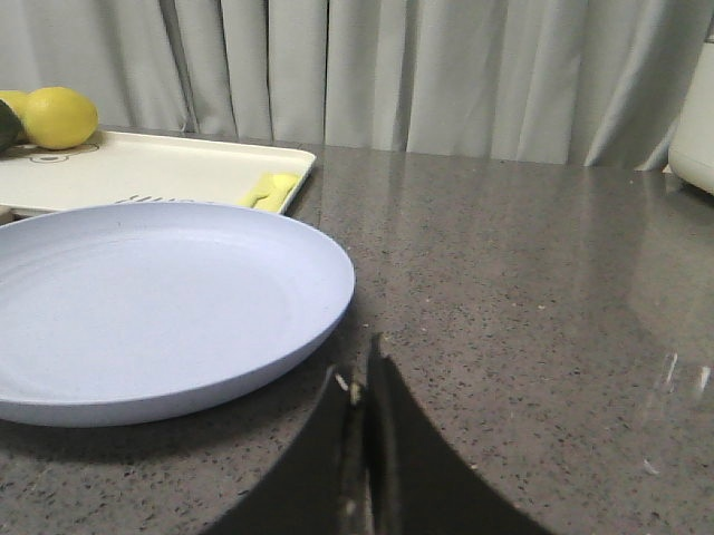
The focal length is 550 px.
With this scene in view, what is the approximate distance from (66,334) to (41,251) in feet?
0.297

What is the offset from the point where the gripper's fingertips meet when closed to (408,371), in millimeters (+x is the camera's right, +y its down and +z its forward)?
(25, 28, 166)

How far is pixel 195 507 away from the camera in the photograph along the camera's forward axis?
0.653ft

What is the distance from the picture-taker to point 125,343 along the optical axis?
0.928 feet

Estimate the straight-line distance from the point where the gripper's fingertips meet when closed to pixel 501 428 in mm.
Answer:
152

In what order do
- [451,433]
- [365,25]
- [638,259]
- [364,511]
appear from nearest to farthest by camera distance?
1. [364,511]
2. [451,433]
3. [638,259]
4. [365,25]

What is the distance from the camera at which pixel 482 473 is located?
22.1 centimetres

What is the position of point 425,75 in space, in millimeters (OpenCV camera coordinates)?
(90, -224, 689)

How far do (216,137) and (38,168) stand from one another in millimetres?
248

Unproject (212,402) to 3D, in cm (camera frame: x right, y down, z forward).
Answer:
(-5.7, 6.0, 22.1)

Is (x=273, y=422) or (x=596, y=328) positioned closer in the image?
(x=273, y=422)

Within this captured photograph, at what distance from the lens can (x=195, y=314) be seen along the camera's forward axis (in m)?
0.312

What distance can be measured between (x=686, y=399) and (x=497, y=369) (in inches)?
3.63

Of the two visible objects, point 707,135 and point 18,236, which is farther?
point 707,135

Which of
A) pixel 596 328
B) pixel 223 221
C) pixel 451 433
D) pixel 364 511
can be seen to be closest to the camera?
pixel 364 511

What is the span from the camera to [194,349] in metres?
0.281

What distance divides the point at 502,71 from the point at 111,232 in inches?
20.60

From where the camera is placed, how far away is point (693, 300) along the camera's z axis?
0.381m

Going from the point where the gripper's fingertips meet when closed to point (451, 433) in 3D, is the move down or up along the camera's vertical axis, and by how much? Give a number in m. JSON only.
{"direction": "down", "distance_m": 0.046}

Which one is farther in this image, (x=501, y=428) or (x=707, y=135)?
(x=707, y=135)

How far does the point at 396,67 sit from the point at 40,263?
50.1cm

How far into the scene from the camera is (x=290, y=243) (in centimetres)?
37.1

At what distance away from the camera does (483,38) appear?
2.217ft

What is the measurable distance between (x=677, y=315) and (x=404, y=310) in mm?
179

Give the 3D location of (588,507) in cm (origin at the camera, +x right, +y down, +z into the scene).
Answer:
(8.9, 9.6, 21.0)

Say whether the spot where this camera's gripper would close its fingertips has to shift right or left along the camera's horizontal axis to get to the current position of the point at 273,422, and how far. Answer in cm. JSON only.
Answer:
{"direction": "left", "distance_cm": 3.8}

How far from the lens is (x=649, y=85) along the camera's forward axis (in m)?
0.674
